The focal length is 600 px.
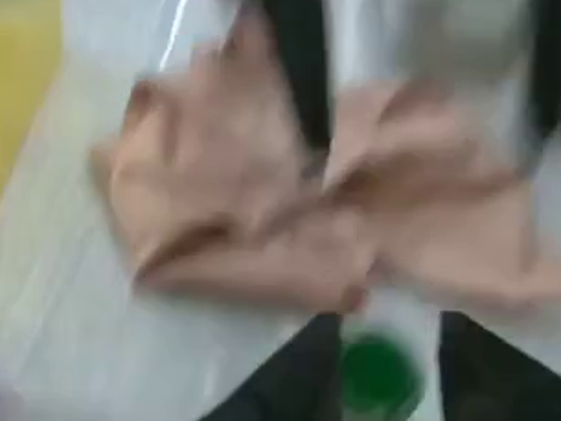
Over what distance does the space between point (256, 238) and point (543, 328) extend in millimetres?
207

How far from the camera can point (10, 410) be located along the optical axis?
1.088 feet

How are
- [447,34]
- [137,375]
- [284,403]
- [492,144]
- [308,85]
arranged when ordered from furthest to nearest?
1. [447,34]
2. [492,144]
3. [137,375]
4. [308,85]
5. [284,403]

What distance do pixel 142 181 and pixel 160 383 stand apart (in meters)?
0.129

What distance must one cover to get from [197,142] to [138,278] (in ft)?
0.336

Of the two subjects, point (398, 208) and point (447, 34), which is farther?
point (447, 34)

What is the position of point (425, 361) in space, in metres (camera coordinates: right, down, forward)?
(0.093, 0.097, 0.371)

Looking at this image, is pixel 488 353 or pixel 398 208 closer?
pixel 488 353

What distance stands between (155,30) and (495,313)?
0.369 metres

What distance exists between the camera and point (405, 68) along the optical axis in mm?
544

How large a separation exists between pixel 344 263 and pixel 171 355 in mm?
119

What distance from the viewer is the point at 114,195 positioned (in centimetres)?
39.7

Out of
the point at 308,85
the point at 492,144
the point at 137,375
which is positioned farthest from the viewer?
the point at 492,144

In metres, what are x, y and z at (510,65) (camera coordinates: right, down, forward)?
(0.214, -0.135, 0.541)

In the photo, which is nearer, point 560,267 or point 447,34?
point 560,267

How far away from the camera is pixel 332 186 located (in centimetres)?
40.8

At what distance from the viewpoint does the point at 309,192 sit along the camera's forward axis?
0.401 meters

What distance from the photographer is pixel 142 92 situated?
0.440 metres

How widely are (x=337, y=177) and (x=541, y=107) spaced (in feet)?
0.880

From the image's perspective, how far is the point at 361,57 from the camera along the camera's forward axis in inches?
21.50

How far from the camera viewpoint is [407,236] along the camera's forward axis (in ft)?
1.370

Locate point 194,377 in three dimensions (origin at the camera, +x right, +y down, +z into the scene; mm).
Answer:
(-50, 98, 352)

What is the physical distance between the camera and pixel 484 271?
1.324ft
